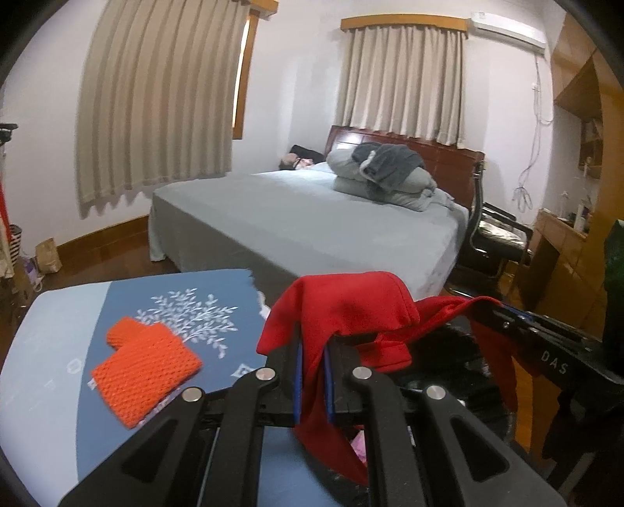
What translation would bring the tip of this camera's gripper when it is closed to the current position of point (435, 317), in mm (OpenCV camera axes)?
(103, 9, 45)

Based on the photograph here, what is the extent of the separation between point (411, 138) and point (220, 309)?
2425 millimetres

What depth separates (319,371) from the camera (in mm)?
89

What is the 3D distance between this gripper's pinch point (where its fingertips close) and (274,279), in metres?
0.592

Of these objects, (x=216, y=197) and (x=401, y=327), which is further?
(x=216, y=197)

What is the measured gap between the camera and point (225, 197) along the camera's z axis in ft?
3.880

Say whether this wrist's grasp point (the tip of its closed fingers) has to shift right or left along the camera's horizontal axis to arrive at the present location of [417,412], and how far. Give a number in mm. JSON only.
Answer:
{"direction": "right", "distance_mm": 35}

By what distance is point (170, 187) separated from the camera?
1.318m

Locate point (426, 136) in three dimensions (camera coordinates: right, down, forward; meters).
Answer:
(1.123, -1.260, 1.893)

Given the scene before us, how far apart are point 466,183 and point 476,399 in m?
2.158

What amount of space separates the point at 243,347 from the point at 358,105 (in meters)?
2.742

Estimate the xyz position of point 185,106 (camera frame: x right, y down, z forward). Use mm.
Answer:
(-1099, -1387, 1526)

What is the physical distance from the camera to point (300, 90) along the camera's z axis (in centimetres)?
250.6

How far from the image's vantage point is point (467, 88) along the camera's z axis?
1.466 meters

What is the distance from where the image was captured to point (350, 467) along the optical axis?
0.276 feet

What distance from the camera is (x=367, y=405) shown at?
0.062m

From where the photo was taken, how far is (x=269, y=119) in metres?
2.404

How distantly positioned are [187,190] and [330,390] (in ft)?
4.861

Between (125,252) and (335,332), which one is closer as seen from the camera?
(335,332)

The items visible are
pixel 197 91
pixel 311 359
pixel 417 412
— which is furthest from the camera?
pixel 197 91

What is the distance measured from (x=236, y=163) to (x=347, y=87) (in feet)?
5.137

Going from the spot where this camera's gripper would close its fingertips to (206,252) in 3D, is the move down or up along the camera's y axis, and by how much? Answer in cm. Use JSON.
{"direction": "up", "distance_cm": 9.0}

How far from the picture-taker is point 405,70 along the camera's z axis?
5.698 feet

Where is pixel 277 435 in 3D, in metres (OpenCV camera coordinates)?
(-0.038, 0.189, 0.213)

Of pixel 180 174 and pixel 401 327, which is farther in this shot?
pixel 180 174

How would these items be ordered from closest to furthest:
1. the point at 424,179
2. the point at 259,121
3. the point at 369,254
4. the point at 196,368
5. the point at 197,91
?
the point at 196,368 → the point at 369,254 → the point at 424,179 → the point at 197,91 → the point at 259,121

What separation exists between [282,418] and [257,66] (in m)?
2.967
